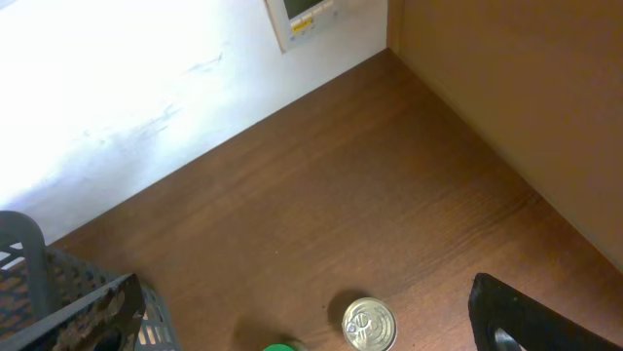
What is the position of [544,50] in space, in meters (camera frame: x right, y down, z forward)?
(0.287, -0.151, 0.381)

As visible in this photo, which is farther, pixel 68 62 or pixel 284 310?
pixel 284 310

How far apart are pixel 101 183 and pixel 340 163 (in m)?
0.44

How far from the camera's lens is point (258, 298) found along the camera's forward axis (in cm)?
51.4

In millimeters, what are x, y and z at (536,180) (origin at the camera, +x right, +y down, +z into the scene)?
(364, 10, 500)

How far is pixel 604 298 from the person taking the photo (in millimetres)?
433

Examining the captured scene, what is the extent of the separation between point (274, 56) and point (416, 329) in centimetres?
49.4

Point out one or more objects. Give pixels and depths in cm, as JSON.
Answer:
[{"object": "container", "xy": [58, 292], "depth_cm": 29.9}, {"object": "can", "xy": [370, 323], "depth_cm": 44.4}]

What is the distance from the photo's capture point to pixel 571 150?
1.369 feet

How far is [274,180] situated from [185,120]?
7.59 inches

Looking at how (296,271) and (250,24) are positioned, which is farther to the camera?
(296,271)

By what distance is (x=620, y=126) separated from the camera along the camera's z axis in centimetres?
34.9

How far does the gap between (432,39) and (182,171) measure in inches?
21.14

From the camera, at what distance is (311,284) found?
0.51 m

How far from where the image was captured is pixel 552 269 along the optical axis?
0.46 m

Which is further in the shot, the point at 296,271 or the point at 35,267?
the point at 296,271

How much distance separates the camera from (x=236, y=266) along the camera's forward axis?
543 mm

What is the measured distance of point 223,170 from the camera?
2.065 ft
